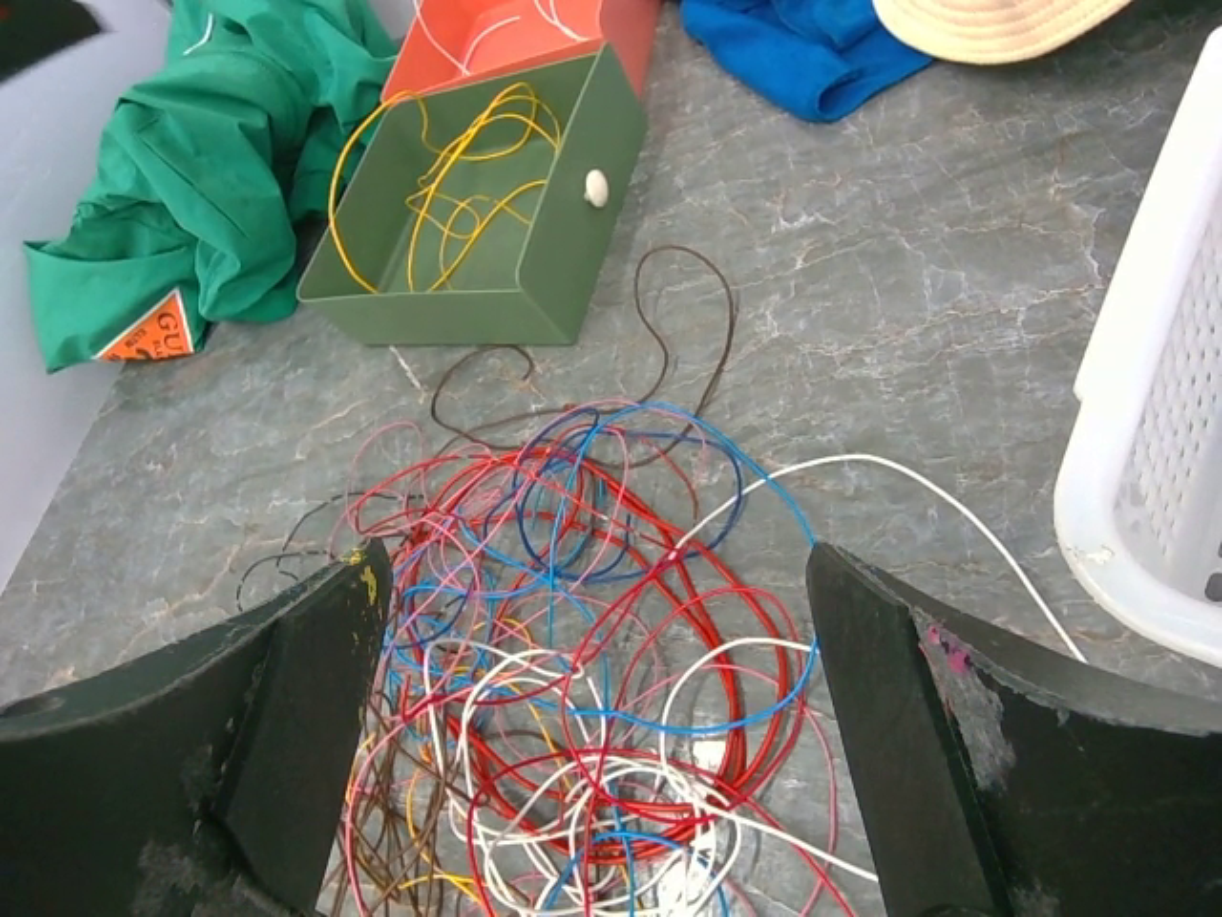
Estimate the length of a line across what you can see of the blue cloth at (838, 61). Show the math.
True size ≈ 13.5 cm
Opposite edges: (718, 61), (928, 61)
Size in the image = 928 - 718 = 210 px
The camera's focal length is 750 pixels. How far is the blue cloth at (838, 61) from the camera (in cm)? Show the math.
Distance = focal length · true size / size in the image = 750 · 13.5 / 210 = 48.2 cm
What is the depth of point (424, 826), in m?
0.356
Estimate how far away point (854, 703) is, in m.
0.123
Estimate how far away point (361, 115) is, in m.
0.606
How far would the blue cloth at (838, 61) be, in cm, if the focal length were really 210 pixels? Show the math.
Distance = focal length · true size / size in the image = 210 · 13.5 / 210 = 13.5 cm
